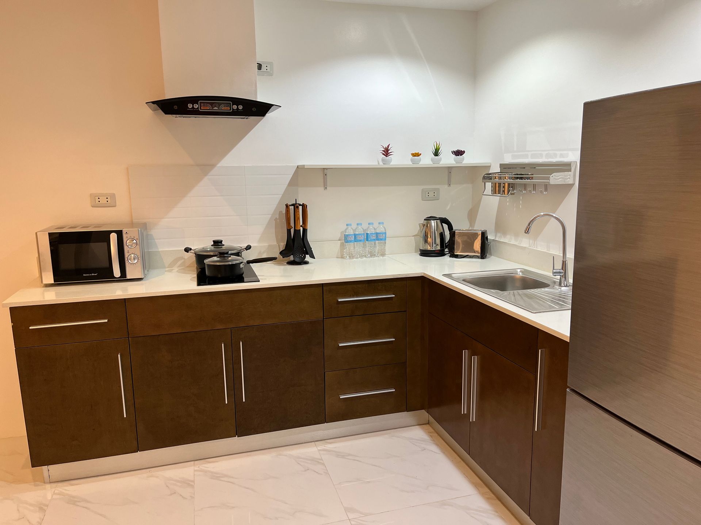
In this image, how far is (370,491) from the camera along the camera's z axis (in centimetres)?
228

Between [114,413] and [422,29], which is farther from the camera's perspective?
[422,29]

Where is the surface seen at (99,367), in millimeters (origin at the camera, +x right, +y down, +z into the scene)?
(-1154, 484, 2311)

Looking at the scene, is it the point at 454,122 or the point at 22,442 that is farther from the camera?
the point at 454,122

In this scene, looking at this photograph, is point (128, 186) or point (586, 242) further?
point (128, 186)

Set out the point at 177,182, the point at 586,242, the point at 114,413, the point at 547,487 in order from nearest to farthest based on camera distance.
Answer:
the point at 586,242 < the point at 547,487 < the point at 114,413 < the point at 177,182

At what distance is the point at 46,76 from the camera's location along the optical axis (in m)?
2.59

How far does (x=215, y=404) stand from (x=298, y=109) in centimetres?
173

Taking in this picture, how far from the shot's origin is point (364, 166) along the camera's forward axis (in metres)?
2.92

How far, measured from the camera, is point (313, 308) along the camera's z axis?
8.41 feet

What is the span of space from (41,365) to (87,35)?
1.68m

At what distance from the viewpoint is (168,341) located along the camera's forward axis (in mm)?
2383

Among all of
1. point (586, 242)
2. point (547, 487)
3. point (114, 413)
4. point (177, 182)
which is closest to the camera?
point (586, 242)

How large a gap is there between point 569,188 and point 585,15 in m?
0.78

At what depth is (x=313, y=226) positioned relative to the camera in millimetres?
3104

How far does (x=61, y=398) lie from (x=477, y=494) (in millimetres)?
1926

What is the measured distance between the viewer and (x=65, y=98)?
2.63 meters

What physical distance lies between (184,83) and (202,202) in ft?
2.18

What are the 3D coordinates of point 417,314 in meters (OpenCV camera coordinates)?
(0.36, 0.28, 2.73)

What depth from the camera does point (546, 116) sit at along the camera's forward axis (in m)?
2.57

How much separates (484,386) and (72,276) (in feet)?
6.57

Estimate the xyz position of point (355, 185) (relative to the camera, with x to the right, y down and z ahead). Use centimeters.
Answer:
(3, -49, 315)

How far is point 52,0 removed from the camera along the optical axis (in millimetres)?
2529
